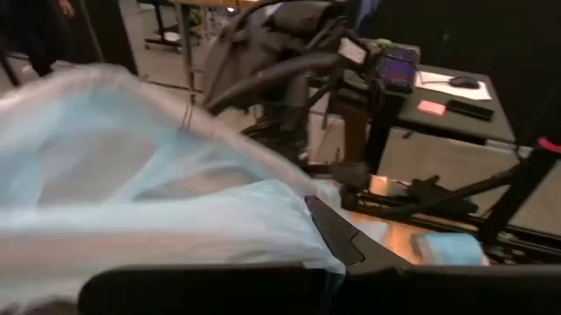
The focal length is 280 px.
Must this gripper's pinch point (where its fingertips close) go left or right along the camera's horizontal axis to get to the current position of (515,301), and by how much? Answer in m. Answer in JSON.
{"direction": "right", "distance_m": 0.020}

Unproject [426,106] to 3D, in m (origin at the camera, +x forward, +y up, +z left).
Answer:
(1.011, 0.194, -0.515)

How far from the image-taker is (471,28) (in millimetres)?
2068

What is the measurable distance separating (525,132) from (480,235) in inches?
86.75

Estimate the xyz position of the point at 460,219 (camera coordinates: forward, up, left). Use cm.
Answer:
(76.8, -16.1, -48.6)

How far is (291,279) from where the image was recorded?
3.5 cm

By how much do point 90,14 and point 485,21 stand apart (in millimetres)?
3451

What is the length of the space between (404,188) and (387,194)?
2.20 inches

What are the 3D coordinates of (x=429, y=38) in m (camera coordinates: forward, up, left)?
(2.218, 0.967, -1.161)

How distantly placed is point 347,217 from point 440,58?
2092mm

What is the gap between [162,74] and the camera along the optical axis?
325.9 centimetres

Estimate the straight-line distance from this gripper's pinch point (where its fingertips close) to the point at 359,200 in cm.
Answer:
73.8

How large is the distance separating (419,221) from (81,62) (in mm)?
3552

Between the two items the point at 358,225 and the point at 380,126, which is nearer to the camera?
the point at 358,225

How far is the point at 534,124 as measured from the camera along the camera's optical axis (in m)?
2.247

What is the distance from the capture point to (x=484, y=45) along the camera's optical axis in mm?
2095

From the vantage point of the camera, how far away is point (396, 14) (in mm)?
2236

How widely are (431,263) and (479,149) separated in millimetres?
2256

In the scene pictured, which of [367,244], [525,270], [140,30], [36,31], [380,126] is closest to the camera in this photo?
[525,270]

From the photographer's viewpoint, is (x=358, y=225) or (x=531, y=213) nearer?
(x=358, y=225)

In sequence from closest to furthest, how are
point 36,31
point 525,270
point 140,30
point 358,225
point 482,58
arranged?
point 525,270 → point 358,225 → point 482,58 → point 36,31 → point 140,30

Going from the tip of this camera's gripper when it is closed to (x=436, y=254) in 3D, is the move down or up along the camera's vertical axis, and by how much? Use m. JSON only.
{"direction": "down", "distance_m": 0.206}

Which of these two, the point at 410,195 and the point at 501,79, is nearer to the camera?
the point at 410,195

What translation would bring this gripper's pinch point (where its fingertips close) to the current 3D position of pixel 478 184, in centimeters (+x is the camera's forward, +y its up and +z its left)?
(54.4, -3.6, -44.4)

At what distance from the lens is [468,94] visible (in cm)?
109.9

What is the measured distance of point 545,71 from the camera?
2026mm

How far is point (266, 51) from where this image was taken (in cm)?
24.3
